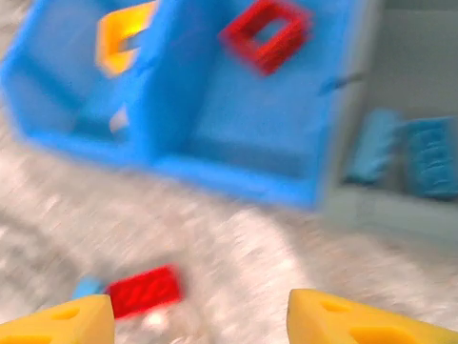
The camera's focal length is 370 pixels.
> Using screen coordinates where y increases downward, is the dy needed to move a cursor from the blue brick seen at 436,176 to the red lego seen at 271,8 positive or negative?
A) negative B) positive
A
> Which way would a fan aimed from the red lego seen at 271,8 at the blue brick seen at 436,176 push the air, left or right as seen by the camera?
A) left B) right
B
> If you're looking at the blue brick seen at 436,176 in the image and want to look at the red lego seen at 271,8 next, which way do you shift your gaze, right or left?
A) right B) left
B
